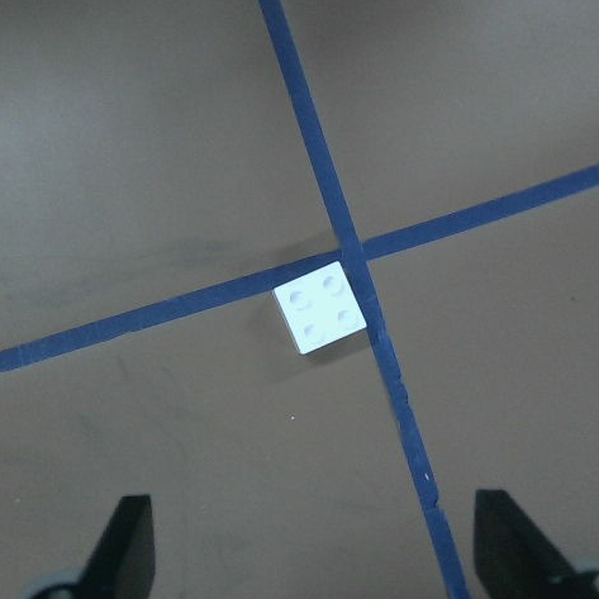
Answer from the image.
The photo places the block at a depth of 0.26 m.
In tool coordinates, the vertical delta from the gripper's pointing axis to the block is 0.04 m up.
Relative to the jaws, the side-to-side position of the block is 0.01 m to the right.
